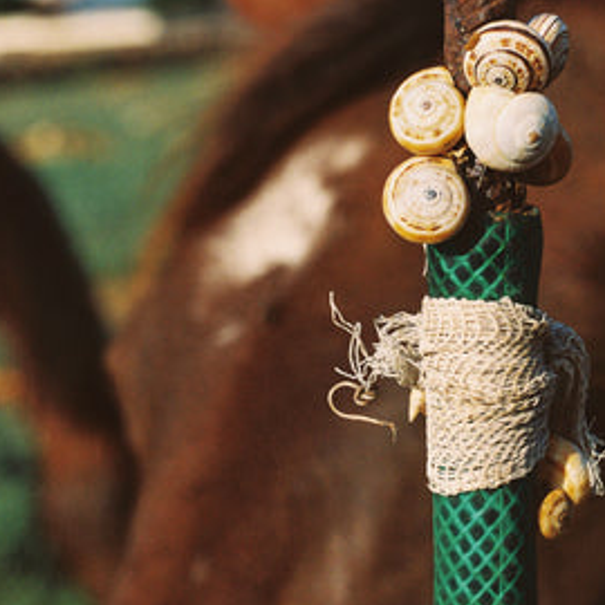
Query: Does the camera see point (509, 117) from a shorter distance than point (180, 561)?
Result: yes
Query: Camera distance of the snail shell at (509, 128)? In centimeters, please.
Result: about 42.2 cm
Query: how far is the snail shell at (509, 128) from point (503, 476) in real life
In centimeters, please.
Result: about 6.9 cm
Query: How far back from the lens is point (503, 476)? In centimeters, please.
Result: about 44.0 cm
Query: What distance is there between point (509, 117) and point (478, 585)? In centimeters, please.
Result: about 9.1 cm
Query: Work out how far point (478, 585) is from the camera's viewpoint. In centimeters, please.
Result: about 43.9 cm
